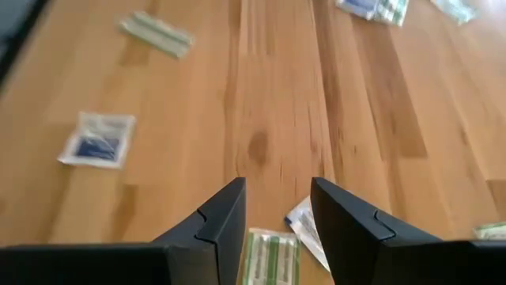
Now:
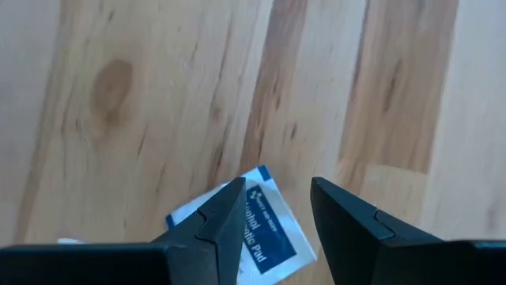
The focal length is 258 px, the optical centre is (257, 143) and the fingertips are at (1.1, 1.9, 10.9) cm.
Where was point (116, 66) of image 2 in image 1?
[258, 135]
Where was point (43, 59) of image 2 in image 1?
[220, 137]
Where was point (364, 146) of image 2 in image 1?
[391, 151]
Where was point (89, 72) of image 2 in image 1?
[245, 140]
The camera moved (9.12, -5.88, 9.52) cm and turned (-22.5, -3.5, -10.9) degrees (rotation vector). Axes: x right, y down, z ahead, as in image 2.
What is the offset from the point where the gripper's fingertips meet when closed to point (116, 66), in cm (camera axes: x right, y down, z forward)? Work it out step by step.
Match in image 1: (258, 135)
Lens distortion: small
With the camera's turn undone = (258, 135) rotated by (22.5, 3.5, 10.9) degrees = (287, 29)
Shift in x = 287 - 116 = 171 px
Pixels from centre = 287 - 257 = 30 px
Depth = (focal length * move right - pixels from centre * move ahead) / shift = (258 * 9.12 - 30 * 9.52) / 171 = (2352.96 - 285.6) / 171 = 2067.36 / 171 = 12.1 cm
Right of the camera = (x - centre x) * depth / focal length = (116 - 257) * 12.1 / 258 = -6.6 cm
Down from the camera = (y - centre y) * depth / focal length = (66 - 143) * 12.1 / 258 = -3.6 cm
From the fingertips = (right, down, depth) - fingertips = (-6.6, -3.6, 12.1) - (1.1, 1.9, 10.9) = (-7.7, -5.5, 1.2) cm
Would closing now pinch that exact spot? no
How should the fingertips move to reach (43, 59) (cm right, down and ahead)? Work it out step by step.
Match in image 1: (220, 137)
Lens distortion: small
With the camera's turn undone = (220, 137) rotated by (22.5, 3.5, 10.9) degrees = (246, 24)
Shift in x = 246 - 43 = 203 px
Pixels from centre = 246 - 257 = -11 px
Depth = (focal length * move right - pixels from centre * move ahead) / shift = (258 * 9.12 - (-11) * 9.52) / 203 = (2352.96 - (-104.72)) / 203 = 2457.68 / 203 = 12.1 cm
Right of the camera ≈ -10.2 cm
Down from the camera ≈ -4.0 cm
From the fingertips = (right, down, depth) - fingertips = (-10.2, -4.0, 12.1) - (1.1, 1.9, 10.9) = (-11.3, -5.9, 1.2) cm
Would closing now pinch that exact spot? no
